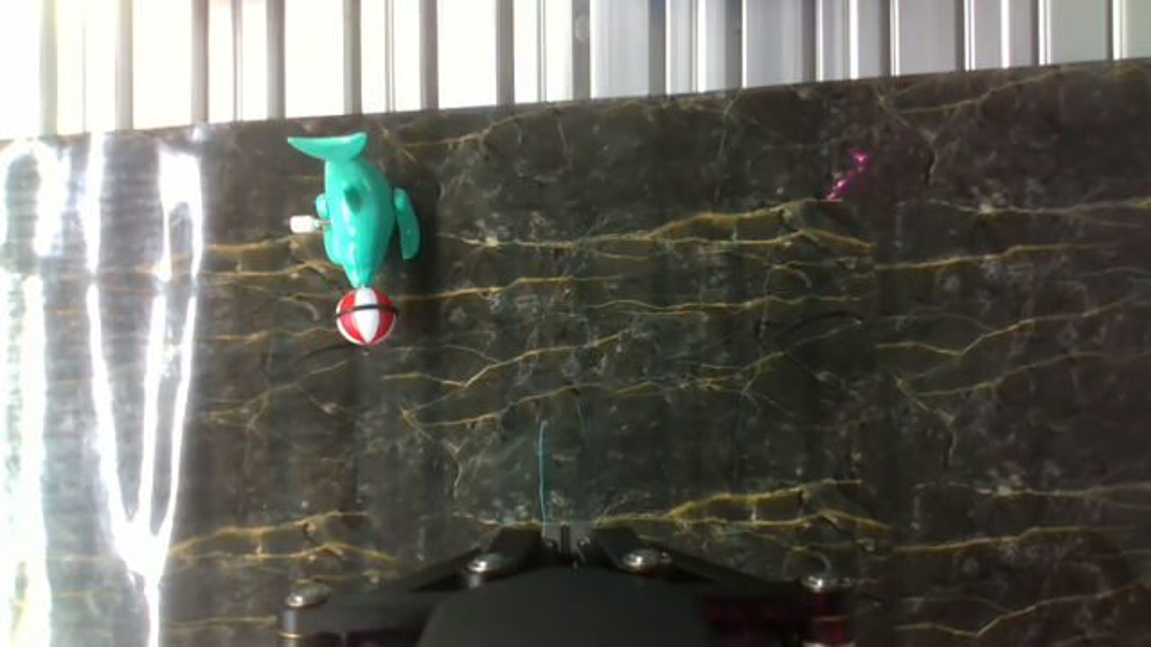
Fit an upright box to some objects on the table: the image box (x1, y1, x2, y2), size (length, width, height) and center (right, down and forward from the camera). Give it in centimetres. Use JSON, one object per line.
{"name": "teal dolphin toy", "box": [288, 133, 421, 289], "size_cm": [7.3, 5.3, 4.5], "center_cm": [-11.2, -5.6, 40.6]}

